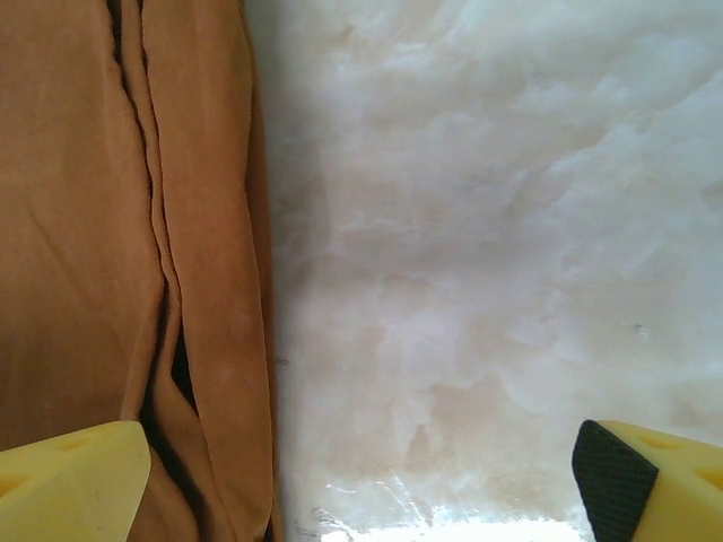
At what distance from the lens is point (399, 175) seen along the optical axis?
19.5 centimetres

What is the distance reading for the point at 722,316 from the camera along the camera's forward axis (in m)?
0.16

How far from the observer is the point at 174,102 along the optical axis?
0.655 feet

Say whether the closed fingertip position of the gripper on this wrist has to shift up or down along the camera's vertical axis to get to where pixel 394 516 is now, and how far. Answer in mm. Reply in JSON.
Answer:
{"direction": "down", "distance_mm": 66}

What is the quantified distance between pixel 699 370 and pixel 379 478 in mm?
130

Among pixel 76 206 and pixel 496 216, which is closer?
pixel 496 216

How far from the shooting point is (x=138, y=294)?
0.22 meters

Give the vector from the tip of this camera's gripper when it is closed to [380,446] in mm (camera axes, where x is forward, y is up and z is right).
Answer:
(95, -37, 7)

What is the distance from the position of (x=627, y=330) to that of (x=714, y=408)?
3.9 cm

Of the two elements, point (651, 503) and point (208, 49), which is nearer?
point (651, 503)

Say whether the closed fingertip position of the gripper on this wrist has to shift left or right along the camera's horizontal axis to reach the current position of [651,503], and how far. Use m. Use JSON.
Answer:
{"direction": "right", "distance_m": 0.046}

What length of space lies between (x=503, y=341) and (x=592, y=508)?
0.305ft

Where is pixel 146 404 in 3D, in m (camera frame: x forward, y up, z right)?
(0.208, -0.061, -0.101)

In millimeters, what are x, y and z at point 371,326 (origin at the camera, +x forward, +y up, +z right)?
(193, -22, 4)

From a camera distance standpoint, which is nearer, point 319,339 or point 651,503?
point 651,503

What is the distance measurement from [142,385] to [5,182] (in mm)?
147

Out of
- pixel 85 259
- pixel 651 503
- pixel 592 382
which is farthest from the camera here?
pixel 85 259

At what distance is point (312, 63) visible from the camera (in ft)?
0.69

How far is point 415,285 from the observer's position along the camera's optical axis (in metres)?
0.19

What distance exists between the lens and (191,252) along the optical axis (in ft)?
0.63

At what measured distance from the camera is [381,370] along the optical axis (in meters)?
0.19

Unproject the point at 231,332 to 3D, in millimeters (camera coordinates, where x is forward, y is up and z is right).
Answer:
(187, -24, -55)

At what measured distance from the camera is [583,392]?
0.17 m

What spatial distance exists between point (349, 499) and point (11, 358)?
198 millimetres

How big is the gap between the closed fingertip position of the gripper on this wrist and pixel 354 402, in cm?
10.2

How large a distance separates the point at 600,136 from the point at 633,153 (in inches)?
0.54

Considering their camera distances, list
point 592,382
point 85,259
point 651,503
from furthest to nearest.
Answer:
point 85,259 → point 592,382 → point 651,503
